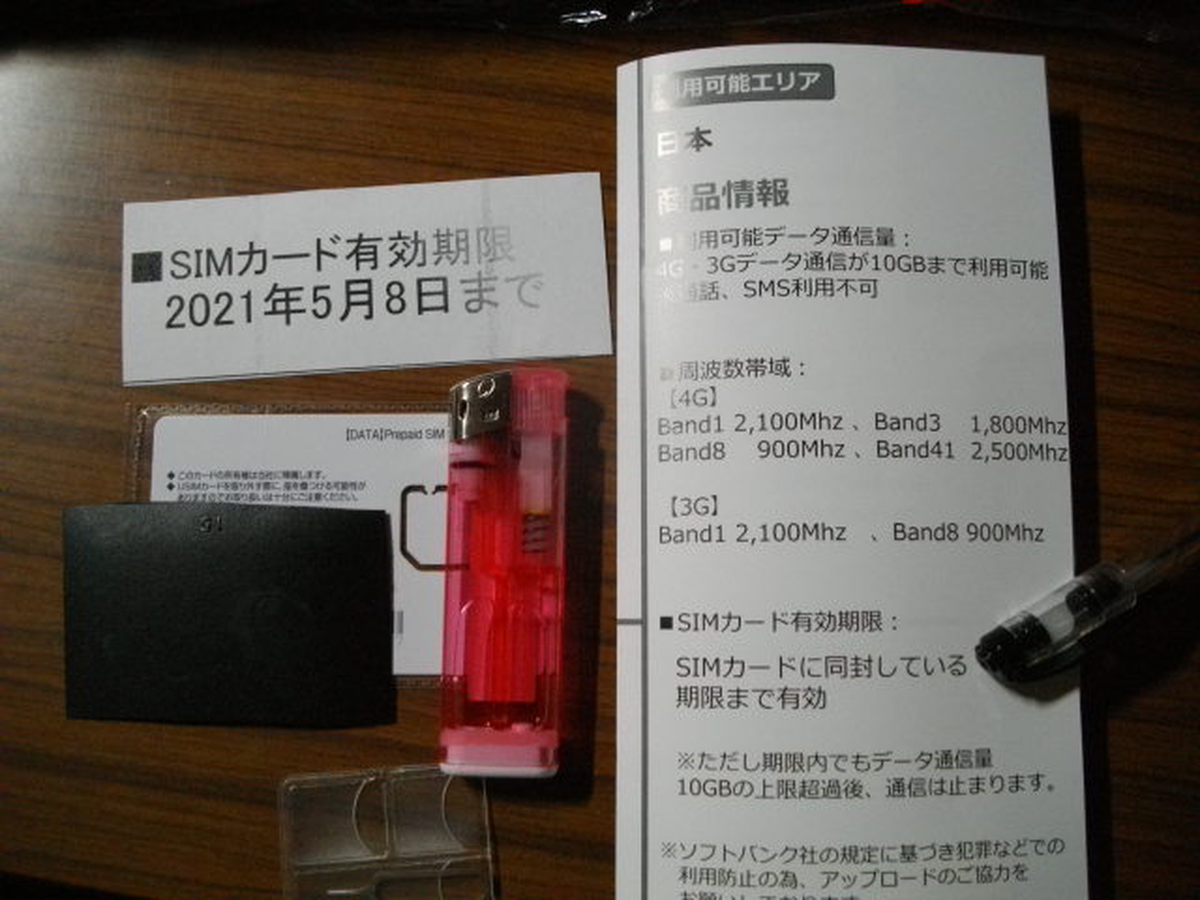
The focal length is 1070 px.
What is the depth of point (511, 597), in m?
0.210
